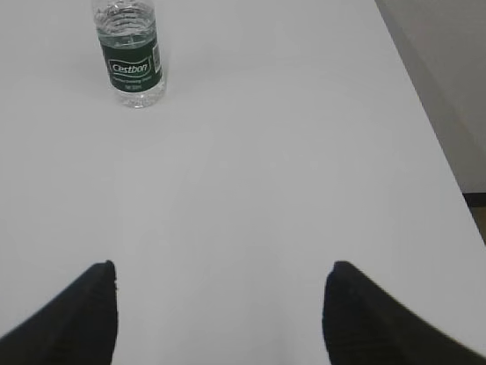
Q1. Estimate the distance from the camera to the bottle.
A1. 40.0 centimeters

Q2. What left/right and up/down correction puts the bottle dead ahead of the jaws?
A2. left: 7.4 centimeters, up: 2.1 centimeters

